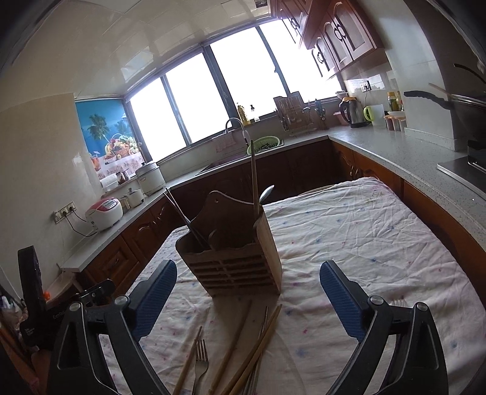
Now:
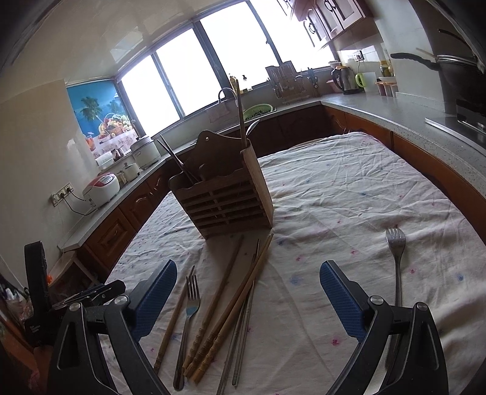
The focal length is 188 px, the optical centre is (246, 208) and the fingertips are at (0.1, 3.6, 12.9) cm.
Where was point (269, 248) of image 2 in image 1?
[277, 319]
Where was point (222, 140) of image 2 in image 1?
[232, 203]
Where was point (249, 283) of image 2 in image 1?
[257, 353]
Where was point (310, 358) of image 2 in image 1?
out of view
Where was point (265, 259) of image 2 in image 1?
[272, 330]
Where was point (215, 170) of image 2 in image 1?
[225, 232]
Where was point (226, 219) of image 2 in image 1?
[234, 284]
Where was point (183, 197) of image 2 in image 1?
[192, 261]
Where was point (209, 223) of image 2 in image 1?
[217, 285]
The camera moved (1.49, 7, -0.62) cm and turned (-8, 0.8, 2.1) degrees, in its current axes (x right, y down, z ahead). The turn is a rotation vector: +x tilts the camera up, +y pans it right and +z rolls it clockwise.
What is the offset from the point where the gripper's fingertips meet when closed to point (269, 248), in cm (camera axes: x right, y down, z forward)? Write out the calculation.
Match in image 1: (277, 319)
Lens distortion: too large to triangulate
Depth by eye ~ 28.0 cm
Right of the camera ~ 3.5 cm
Down from the camera ~ 6.1 cm
From the fingertips = (right, down, depth) - fingertips = (3.5, 6.1, 28.0) - (0.1, 3.6, 12.9) = (3.4, 2.5, 15.1) cm
Between the fingers? no
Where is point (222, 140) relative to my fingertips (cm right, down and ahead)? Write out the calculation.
Match in image 1: (232, 203)
Lens distortion: too large to triangulate
Depth by eye ~ 31.0 cm
Right of the camera ~ -4.3 cm
Down from the camera ~ -11.9 cm
From the fingertips = (right, down, depth) - fingertips = (-4.3, -11.9, 31.0) - (0.1, 3.6, 12.9) = (-4.4, -15.5, 18.1) cm
Between the fingers? no
